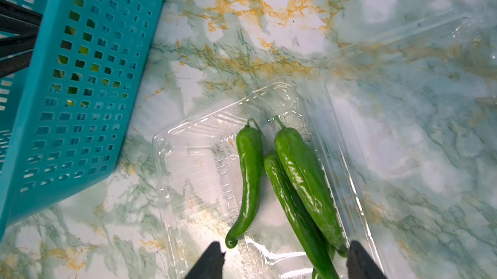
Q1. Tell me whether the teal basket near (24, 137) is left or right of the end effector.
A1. Left

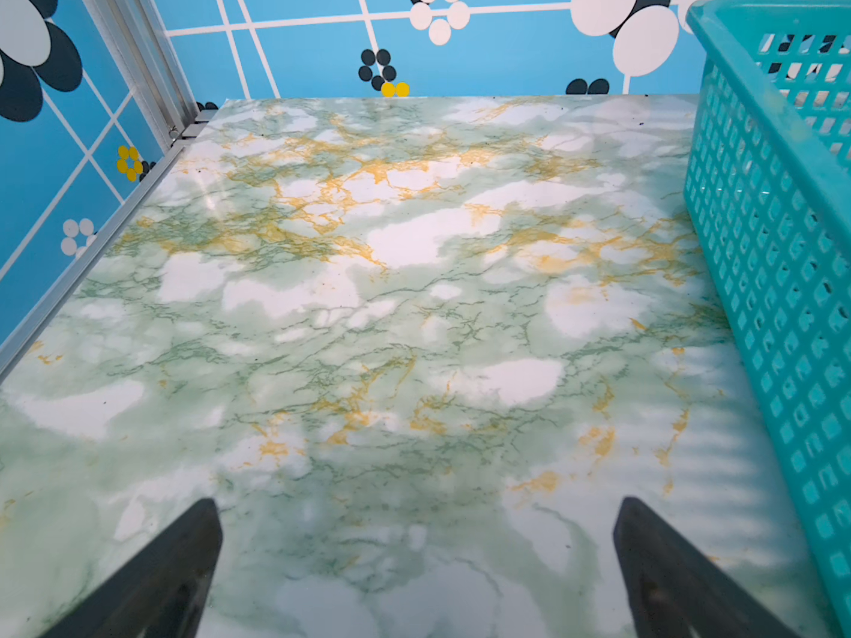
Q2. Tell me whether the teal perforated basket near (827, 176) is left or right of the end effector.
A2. Right

